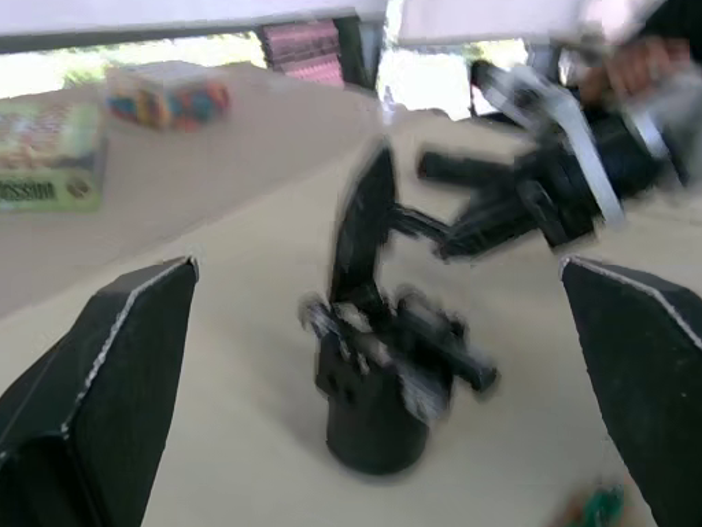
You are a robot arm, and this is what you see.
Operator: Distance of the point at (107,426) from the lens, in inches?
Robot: 2.6in
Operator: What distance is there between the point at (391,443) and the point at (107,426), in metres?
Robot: 0.175m
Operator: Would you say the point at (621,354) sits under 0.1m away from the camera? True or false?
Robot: true
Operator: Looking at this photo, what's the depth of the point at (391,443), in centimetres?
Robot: 22.5cm
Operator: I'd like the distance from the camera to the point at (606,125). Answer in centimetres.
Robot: 28.8cm
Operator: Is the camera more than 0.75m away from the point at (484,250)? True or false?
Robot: false
